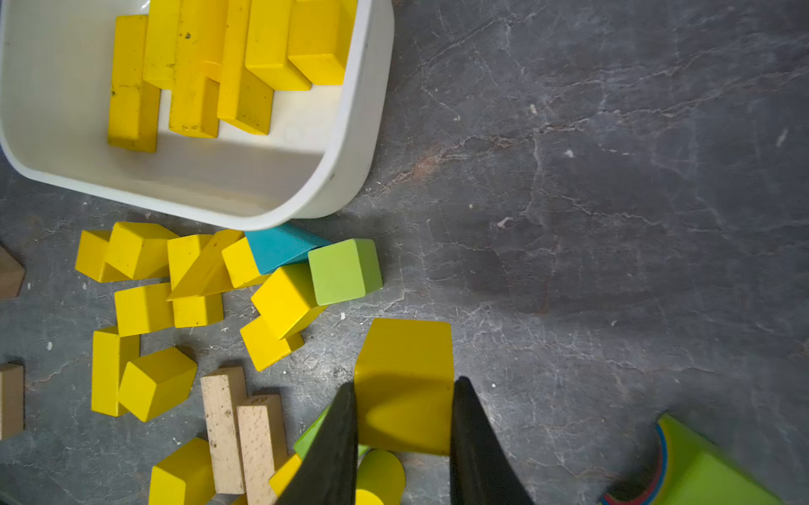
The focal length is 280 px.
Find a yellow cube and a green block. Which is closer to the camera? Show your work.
Yellow cube: at (158, 376), depth ≈ 19.4 cm
Green block: at (344, 264), depth ≈ 15.3 cm
Depths: 15.3 < 19.4
Closer to the camera: green block
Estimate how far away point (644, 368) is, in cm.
14.3
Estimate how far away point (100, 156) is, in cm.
20.9
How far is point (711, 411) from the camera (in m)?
0.136
